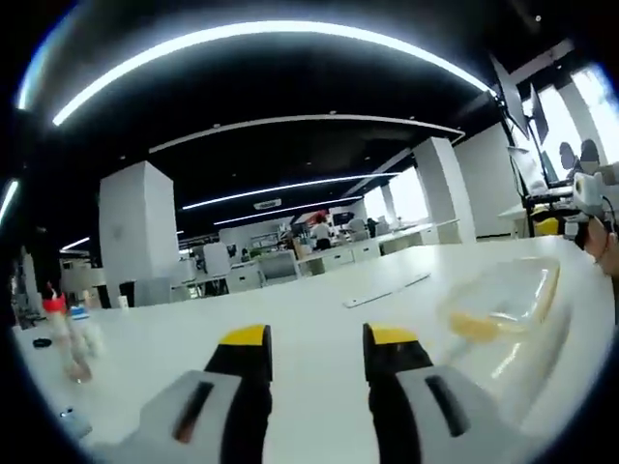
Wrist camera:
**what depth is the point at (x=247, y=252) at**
4.73 metres.

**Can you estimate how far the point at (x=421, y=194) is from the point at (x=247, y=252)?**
4.82 metres.

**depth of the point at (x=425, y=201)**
4.74 metres.

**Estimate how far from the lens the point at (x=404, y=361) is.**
0.06 metres.

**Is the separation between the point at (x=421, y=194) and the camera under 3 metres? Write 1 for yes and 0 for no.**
0

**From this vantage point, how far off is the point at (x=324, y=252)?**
2.85 metres.

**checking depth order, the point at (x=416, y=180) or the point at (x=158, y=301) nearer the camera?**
The point at (x=158, y=301).

